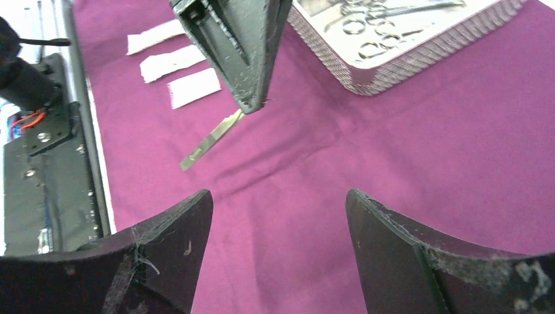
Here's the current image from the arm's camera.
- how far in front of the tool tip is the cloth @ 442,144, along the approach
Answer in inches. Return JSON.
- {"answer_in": 5.0}
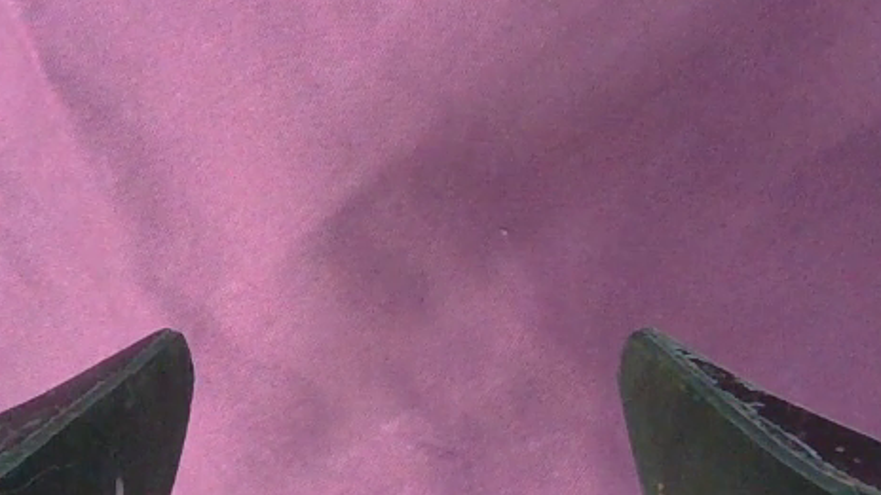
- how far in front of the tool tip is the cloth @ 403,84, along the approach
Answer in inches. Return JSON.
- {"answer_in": 2.5}
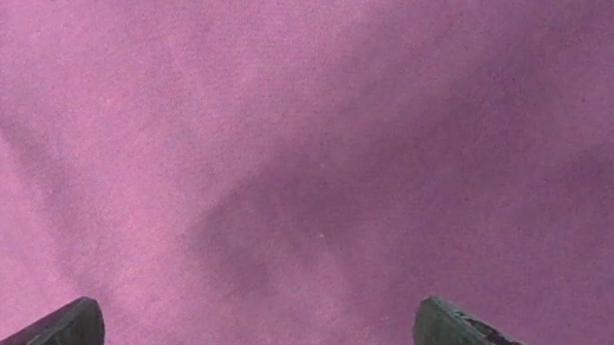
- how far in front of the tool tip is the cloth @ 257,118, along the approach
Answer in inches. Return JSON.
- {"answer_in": 2.6}
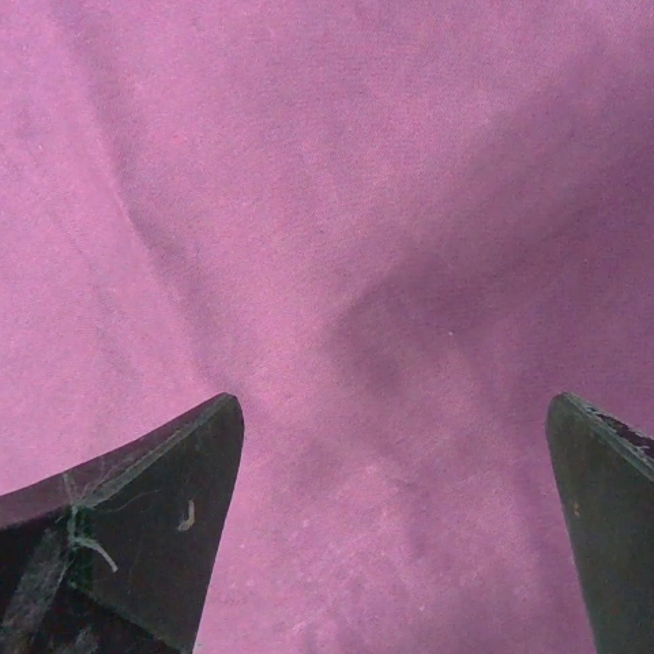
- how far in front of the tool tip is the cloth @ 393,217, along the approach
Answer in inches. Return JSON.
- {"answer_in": 2.7}
